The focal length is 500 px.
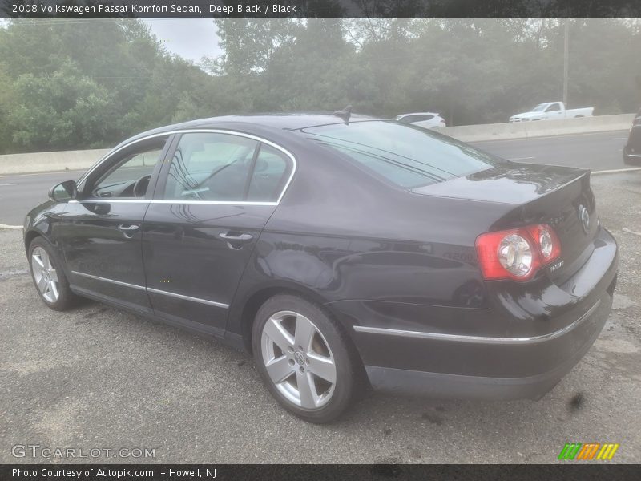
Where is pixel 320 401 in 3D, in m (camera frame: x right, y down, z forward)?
(0.00, 0.82, 2.57)

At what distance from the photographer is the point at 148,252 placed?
3273mm

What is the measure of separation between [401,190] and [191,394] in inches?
68.5

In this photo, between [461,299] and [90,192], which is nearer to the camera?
[461,299]

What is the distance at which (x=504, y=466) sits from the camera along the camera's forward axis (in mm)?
2244

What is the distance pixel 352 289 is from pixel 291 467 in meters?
0.88

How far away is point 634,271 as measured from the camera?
4551mm

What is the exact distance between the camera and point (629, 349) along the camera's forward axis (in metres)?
3.21

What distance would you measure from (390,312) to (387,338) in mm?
132

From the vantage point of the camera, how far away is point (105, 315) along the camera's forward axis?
168 inches

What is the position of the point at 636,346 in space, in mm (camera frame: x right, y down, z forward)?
(2039, 685, 3242)

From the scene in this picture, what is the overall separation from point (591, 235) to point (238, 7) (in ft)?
121

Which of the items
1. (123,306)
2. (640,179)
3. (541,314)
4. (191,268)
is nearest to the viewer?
(541,314)

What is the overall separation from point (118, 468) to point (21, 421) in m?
0.81

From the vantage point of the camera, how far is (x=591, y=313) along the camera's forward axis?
2377 mm

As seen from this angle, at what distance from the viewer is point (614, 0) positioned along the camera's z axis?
146 ft

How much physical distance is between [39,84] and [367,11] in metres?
25.8

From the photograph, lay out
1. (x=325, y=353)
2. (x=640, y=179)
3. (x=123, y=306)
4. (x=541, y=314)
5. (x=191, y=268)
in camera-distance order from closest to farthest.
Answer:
(x=541, y=314) < (x=325, y=353) < (x=191, y=268) < (x=123, y=306) < (x=640, y=179)

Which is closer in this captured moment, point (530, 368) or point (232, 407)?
point (530, 368)

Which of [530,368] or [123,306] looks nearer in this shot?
[530,368]

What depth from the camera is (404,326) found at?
2.23m

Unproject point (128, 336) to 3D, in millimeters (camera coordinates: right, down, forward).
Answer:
(-1467, 732, 3842)

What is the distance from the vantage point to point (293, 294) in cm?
255
